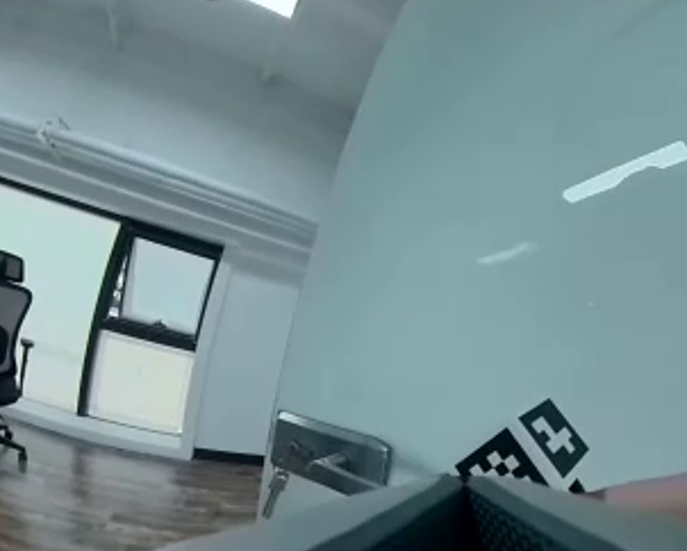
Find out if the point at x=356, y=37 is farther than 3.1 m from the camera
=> no
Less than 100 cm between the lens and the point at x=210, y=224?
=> no
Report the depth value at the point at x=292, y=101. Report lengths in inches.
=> about 115.9 in
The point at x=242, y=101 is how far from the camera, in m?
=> about 2.801 m
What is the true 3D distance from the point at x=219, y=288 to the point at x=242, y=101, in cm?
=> about 151.5 cm
